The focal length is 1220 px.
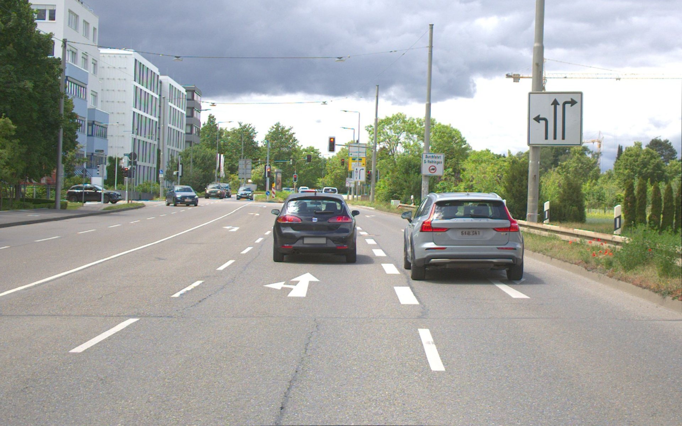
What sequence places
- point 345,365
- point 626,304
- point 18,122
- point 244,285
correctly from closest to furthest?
point 345,365 < point 626,304 < point 244,285 < point 18,122

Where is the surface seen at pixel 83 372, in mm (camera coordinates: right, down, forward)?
(-2121, 1349, 10105)

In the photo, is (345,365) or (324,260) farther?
(324,260)

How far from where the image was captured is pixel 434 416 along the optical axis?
27.1ft

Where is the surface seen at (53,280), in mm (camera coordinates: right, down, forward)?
(-4595, 1144, 19596)

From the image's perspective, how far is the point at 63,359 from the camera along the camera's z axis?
35.5 feet

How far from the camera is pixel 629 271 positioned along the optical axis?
1922 cm

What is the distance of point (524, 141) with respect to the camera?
34.2m

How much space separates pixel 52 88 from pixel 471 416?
2250 inches

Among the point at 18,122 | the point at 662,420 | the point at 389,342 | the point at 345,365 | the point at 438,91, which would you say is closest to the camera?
the point at 662,420

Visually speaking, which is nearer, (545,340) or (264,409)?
(264,409)

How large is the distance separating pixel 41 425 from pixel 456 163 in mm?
60387

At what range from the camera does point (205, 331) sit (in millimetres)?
12875

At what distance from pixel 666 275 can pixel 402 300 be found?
4081 millimetres

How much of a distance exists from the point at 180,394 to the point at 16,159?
51.4 metres

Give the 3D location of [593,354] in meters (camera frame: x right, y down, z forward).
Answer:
(2.38, 1.35, 11.36)

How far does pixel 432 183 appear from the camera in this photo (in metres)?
72.5

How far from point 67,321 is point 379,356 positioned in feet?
13.9

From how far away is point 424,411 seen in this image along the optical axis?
27.6ft

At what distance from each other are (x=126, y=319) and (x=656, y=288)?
7437 mm

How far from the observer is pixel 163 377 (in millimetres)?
9818

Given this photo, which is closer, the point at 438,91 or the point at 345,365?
the point at 345,365

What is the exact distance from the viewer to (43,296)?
1677cm
